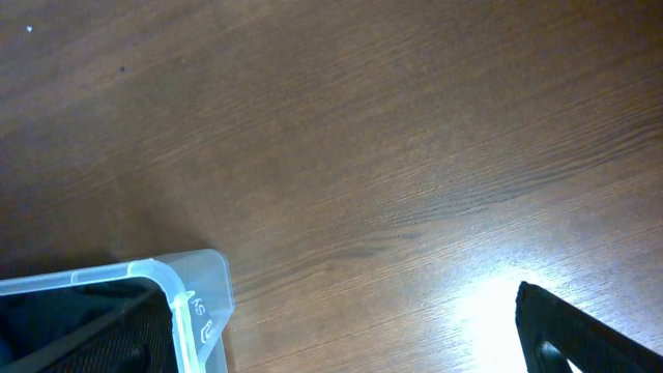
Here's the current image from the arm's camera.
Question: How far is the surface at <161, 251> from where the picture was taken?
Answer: 0.367 metres.

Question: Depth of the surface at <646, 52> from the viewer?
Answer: 0.334 metres.

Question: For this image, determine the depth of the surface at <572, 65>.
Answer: 0.338 metres.

